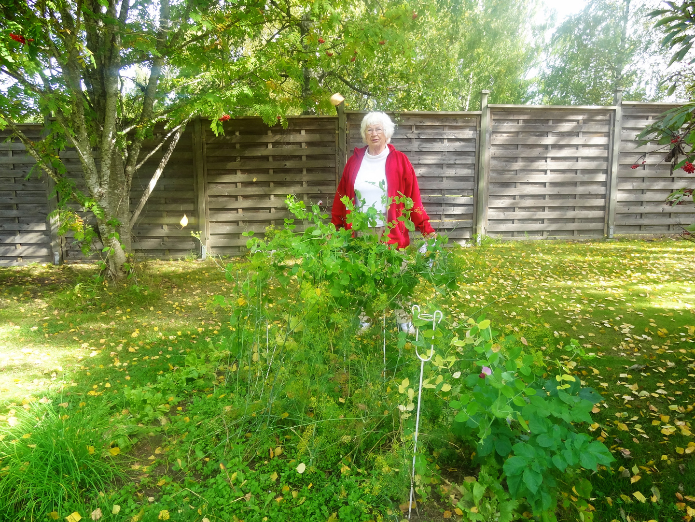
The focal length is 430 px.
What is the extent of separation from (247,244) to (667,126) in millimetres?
2146

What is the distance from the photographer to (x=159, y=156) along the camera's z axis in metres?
6.51

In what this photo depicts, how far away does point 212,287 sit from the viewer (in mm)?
5090

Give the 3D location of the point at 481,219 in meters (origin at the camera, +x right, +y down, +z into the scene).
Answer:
(2.25, -0.70, 7.29)

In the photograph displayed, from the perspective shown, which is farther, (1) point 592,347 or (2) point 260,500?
(1) point 592,347

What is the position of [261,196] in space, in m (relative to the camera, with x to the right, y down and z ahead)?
(-1.34, -1.00, 6.76)

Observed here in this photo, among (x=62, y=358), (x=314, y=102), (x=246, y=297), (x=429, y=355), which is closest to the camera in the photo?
(x=429, y=355)

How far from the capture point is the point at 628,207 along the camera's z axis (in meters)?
7.58

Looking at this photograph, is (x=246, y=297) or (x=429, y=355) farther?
(x=246, y=297)

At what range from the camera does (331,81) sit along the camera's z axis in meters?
12.8

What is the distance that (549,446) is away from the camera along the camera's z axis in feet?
4.78

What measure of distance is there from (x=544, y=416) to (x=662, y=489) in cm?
86

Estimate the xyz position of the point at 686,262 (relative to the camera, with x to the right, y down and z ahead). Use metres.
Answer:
(4.67, 0.02, 5.97)

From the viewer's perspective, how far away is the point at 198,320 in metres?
4.03

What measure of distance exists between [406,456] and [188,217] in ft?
19.1

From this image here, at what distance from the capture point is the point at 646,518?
1730mm

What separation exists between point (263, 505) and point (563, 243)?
6936 millimetres

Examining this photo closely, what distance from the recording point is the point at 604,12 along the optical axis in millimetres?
21297

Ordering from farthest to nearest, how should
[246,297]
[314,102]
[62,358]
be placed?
1. [314,102]
2. [62,358]
3. [246,297]

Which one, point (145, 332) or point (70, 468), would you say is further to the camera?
point (145, 332)

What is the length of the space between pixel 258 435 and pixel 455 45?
22.2 meters

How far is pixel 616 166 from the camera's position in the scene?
743 centimetres

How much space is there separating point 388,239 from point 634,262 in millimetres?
5228
